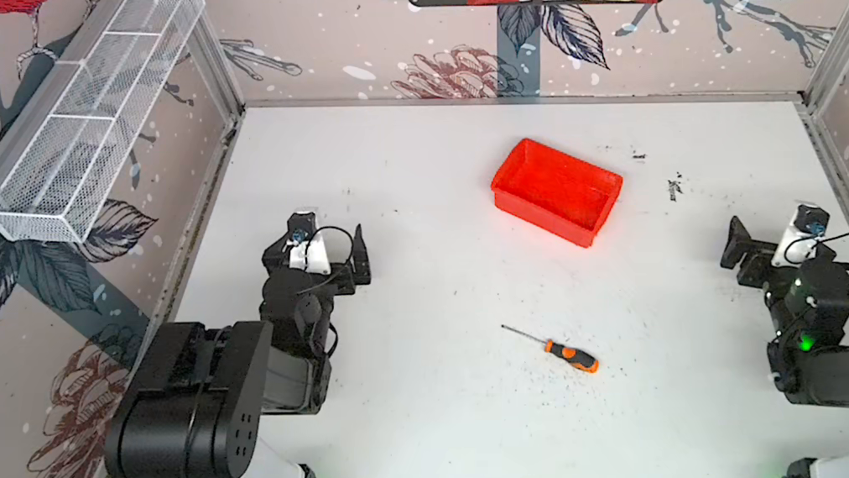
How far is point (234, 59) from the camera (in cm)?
119.7
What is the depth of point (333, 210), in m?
1.076
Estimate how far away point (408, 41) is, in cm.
117.3
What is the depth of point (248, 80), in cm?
123.0
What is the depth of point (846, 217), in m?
1.073
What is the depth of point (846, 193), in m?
1.131
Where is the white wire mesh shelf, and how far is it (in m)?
(114, 84), 0.827 m
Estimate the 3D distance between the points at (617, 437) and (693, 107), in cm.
69.1
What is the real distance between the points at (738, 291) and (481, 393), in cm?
43.5
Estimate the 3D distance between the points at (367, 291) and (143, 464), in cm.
52.8
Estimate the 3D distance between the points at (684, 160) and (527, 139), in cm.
30.4
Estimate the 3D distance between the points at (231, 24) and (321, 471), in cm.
77.5
